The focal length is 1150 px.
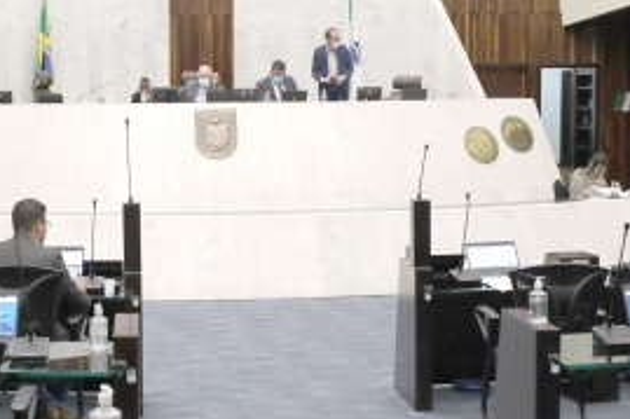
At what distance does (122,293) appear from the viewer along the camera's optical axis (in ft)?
21.5

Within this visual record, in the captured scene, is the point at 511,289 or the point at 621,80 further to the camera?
the point at 621,80

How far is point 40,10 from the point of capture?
1507 cm

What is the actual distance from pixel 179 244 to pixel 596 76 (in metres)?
9.61

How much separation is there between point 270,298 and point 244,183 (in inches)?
49.3

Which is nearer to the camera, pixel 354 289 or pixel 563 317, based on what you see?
pixel 563 317

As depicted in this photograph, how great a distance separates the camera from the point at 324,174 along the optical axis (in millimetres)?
10996

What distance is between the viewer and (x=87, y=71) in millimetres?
15690

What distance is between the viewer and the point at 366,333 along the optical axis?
8693mm

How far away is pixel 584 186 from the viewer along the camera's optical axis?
11.9 meters

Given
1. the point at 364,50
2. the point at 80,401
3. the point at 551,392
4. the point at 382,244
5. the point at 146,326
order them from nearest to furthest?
the point at 551,392 → the point at 80,401 → the point at 146,326 → the point at 382,244 → the point at 364,50

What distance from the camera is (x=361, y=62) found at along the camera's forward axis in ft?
51.5

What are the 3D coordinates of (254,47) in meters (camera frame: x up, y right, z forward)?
(2.26, -0.85, 16.02)

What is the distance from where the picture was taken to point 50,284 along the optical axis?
18.1 ft

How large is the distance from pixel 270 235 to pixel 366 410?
3.91 metres

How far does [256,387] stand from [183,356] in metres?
0.95

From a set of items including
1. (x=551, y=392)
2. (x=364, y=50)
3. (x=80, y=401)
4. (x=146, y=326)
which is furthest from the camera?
(x=364, y=50)

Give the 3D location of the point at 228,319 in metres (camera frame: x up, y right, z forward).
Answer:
(-0.87, -0.69, 9.19)

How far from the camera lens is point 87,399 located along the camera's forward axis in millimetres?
6767

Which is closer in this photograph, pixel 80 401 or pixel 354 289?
pixel 80 401

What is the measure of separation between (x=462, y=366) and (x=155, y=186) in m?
4.22

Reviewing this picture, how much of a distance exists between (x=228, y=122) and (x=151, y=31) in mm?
5367

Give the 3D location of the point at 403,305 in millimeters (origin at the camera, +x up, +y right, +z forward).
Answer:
(-571, 525, 6989)
